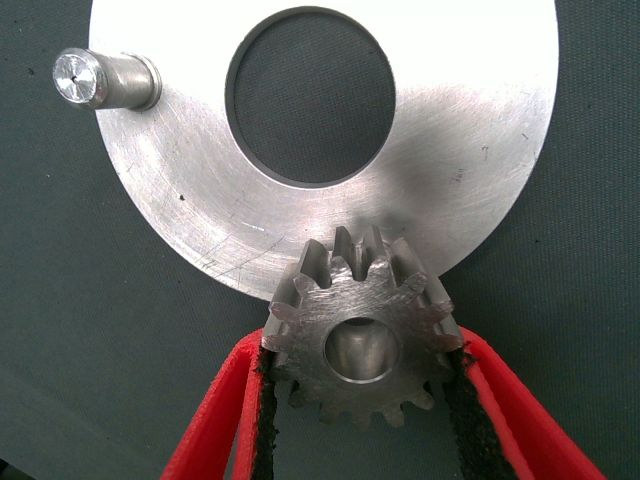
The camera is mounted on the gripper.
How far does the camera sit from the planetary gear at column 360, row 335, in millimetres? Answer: About 86 millimetres.
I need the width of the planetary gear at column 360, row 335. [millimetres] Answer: About 40 millimetres.
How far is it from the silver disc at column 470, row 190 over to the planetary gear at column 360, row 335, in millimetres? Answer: About 59 millimetres.
